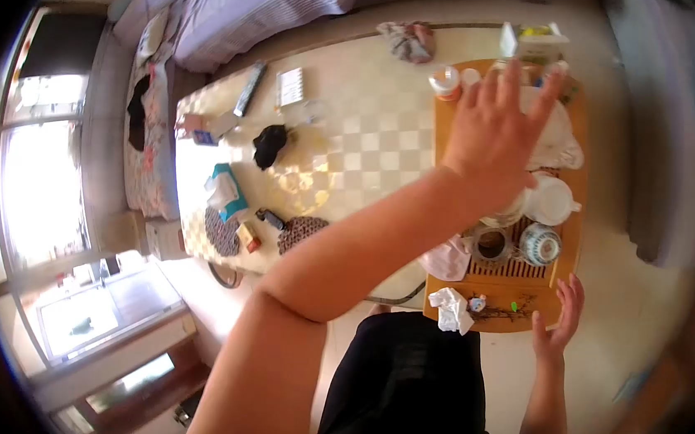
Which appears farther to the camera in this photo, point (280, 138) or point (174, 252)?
point (174, 252)

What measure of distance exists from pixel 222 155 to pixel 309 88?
0.405 meters

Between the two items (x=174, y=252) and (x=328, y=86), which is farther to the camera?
(x=174, y=252)

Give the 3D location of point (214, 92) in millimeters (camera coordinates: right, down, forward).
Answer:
(-515, -454, 778)

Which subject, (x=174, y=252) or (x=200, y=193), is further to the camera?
(x=174, y=252)

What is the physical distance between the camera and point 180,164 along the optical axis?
0.916 meters

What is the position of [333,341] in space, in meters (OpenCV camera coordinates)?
(-0.089, 0.707, 1.320)

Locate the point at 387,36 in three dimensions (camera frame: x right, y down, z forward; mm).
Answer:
(87, -426, 484)

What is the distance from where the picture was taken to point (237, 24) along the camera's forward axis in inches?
33.16

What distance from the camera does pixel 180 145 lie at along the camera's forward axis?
0.899m

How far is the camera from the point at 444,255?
479 mm

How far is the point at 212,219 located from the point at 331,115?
595 mm

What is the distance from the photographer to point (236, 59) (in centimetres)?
115.4

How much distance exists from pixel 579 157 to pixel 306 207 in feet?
2.086

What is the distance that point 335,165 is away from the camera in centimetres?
62.0

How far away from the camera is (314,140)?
62.6cm

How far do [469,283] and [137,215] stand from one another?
2.037 m

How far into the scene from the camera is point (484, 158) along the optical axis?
0.167 meters

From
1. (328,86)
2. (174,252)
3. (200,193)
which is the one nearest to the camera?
(328,86)

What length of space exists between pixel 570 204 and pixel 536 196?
74mm

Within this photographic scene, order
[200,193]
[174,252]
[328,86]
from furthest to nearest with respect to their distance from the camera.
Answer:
[174,252]
[200,193]
[328,86]

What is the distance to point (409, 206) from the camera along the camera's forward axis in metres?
0.187

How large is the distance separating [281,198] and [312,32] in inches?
35.56
